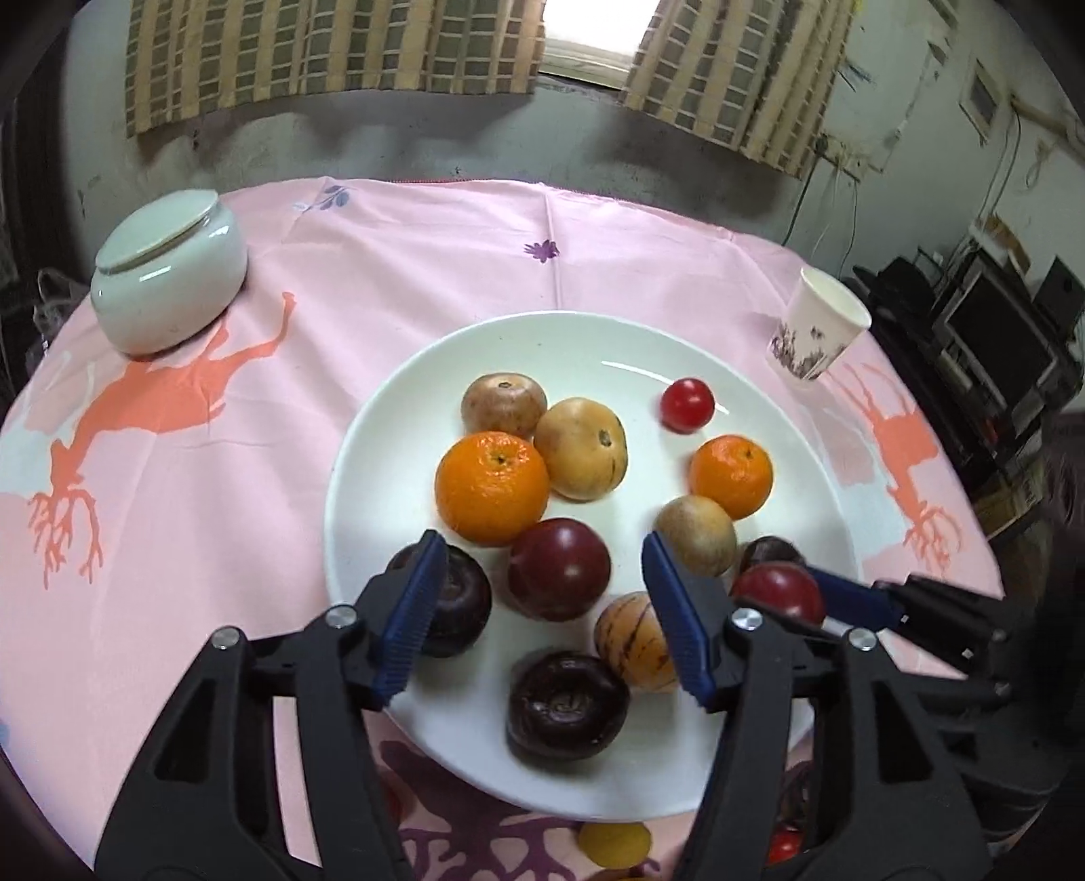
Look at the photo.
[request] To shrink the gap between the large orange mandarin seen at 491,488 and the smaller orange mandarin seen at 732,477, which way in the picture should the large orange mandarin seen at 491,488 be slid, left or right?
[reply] Right.
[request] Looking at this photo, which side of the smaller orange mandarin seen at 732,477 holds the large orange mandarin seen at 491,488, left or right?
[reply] Left.
